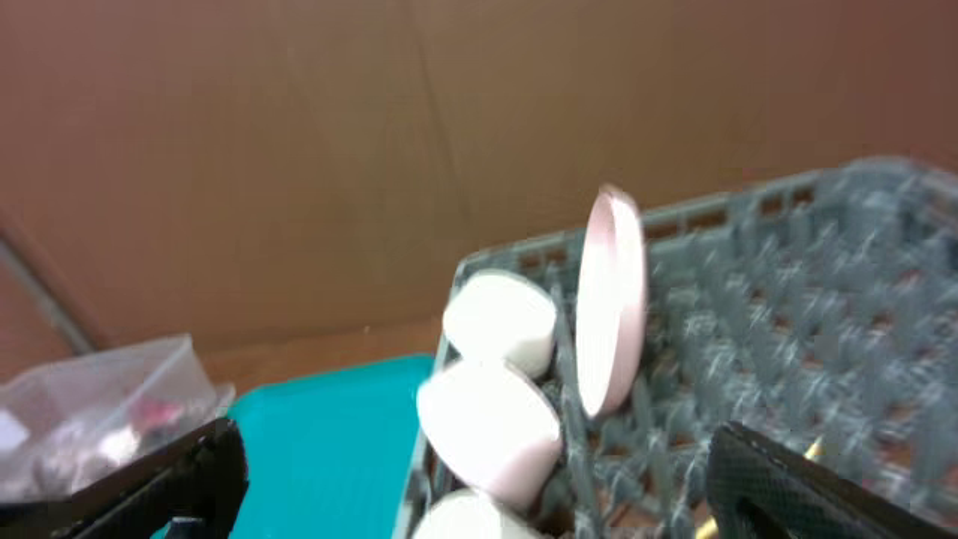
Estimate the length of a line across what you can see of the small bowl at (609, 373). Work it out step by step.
Real span ≈ 17.1 cm
Opposite edges: (611, 187), (611, 409)
Span in pixels = 409 - 187 = 222 px
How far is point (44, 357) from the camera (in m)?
0.925
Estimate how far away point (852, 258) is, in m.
0.487
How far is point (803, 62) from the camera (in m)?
0.493
